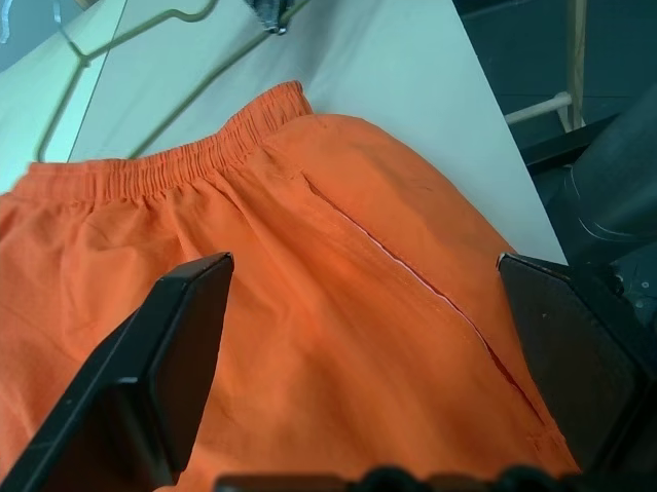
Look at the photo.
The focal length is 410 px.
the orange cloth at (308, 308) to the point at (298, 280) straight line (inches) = 0.5
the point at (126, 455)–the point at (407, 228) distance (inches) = 3.8
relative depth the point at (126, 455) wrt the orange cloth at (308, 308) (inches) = -3.0
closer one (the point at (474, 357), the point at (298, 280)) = point at (474, 357)
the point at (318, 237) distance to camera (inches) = 6.1
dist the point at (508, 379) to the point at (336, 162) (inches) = 4.0
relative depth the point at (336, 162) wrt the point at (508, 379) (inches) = 2.4
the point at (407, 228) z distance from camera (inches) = 5.2
